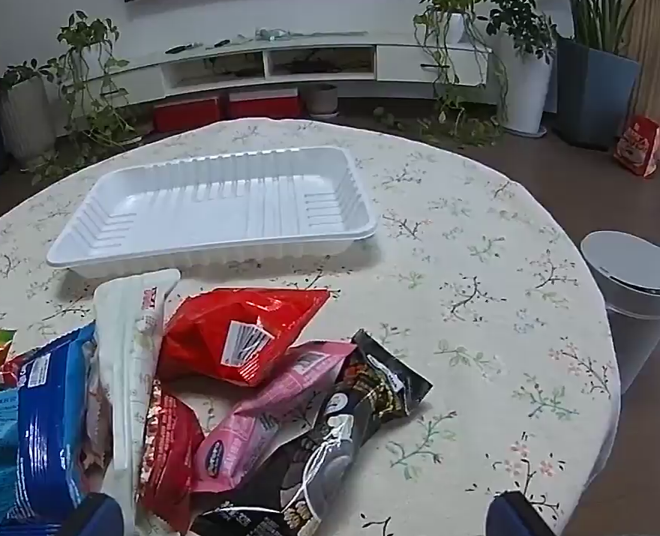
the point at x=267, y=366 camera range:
8.6 inches
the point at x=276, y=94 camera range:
83.1 inches
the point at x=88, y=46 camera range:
71.6 inches
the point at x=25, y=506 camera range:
6.0 inches
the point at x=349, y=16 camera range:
82.5 inches
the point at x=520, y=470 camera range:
8.2 inches
